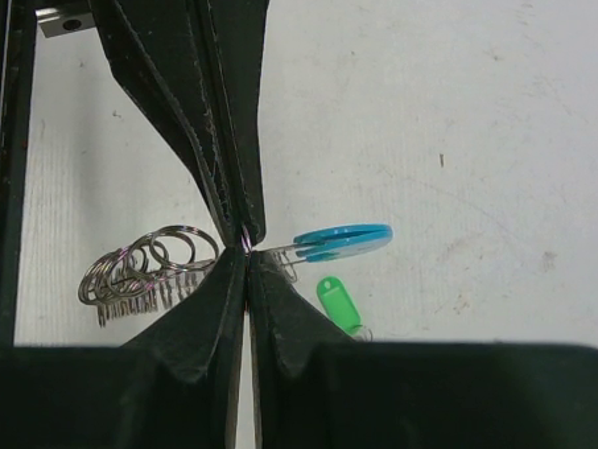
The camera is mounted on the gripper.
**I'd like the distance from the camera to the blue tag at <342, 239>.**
Approx. 7.6 in

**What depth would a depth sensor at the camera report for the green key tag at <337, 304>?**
Approx. 16.5 in

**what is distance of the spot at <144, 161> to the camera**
Approx. 15.7 in

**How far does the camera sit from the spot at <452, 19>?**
Approx. 19.7 in

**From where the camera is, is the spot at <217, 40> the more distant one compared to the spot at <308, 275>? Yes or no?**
No

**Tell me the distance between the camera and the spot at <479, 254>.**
Approx. 18.2 in

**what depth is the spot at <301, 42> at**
Approx. 17.8 in

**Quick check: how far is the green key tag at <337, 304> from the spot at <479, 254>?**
Approx. 5.5 in

